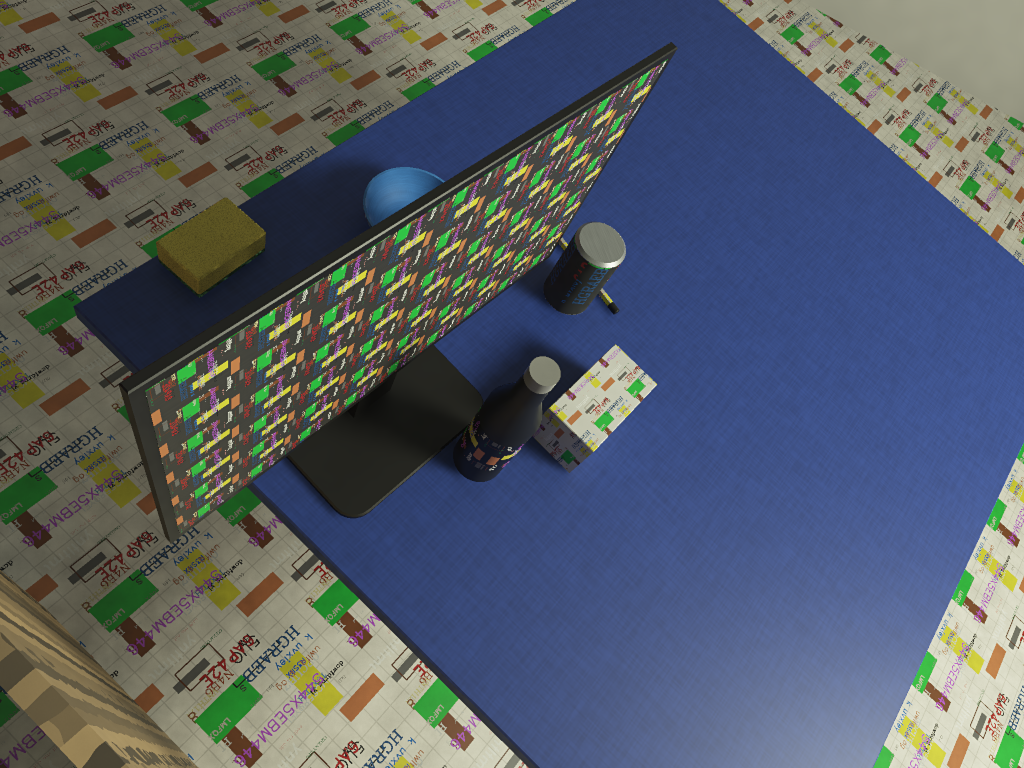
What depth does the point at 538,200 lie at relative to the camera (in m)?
0.715

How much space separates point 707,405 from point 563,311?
0.228 metres

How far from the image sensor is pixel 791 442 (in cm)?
106.3

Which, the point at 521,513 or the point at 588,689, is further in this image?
the point at 521,513

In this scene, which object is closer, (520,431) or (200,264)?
(520,431)

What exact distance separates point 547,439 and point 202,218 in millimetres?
466

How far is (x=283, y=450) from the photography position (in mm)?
724

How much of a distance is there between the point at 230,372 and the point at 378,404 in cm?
40.5

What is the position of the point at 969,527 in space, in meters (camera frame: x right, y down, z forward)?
(0.631, 0.198, 1.094)

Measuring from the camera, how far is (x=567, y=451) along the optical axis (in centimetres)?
91.5

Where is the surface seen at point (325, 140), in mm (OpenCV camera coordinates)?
(-516, -674, 2196)

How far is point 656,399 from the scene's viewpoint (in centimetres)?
102.6

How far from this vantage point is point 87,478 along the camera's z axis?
164.6cm

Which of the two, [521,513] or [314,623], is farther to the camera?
[314,623]

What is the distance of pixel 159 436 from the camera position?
1.595 feet

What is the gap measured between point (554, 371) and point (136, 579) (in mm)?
1248

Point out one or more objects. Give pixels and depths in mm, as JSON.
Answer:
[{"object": "sponge", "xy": [211, 246], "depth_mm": 883}, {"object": "can", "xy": [584, 268], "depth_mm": 947}]

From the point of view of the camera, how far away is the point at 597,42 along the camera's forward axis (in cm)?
128.8
